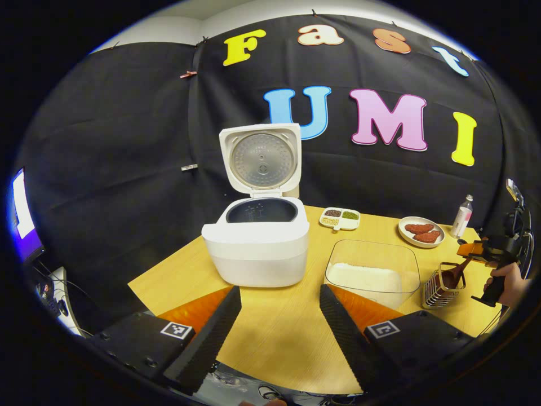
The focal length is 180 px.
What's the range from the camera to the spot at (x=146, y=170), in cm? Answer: 77.0
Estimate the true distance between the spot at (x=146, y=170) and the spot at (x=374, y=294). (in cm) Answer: 105.8
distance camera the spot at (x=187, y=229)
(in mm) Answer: 1052
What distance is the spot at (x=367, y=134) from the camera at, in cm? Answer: 64.2
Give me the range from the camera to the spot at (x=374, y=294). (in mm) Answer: 241
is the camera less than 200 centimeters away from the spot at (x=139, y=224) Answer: yes
